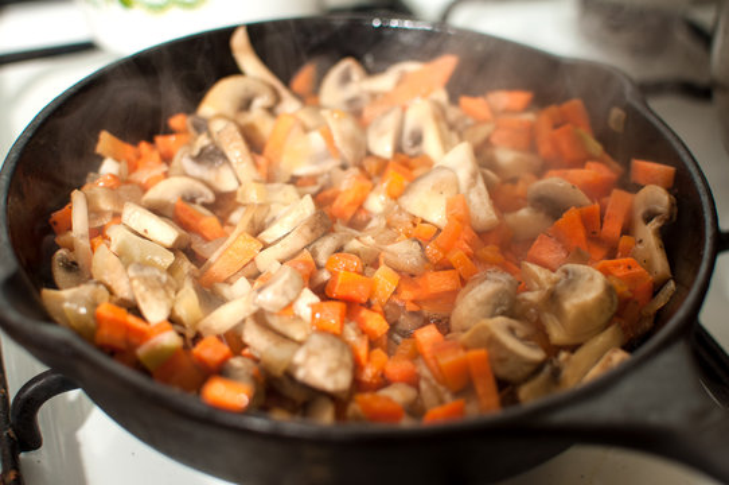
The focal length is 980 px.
<question>What is the distance between the sliced mushroom at 650,229 and the chopped vegetable mixture at 365,244, measured point to point?
A) 10.6 cm
B) 26.0 cm
C) 16.6 cm
D) 40.8 cm</question>
<answer>A)</answer>
<question>What is the distance between the diced carrot at 413,86 and point 614,341, measured point to point?
A) 4.7 cm
B) 17.2 cm
C) 9.0 cm</question>
<answer>B)</answer>
<question>What is the depth value of the diced carrot at 413,86?
A) 161.1 cm
B) 69.0 cm
C) 105.4 cm
D) 45.2 cm</question>
<answer>D)</answer>
<question>the camera and the chopped vegetable mixture less than 84 cm apart?
A) Yes
B) No</question>
<answer>A)</answer>
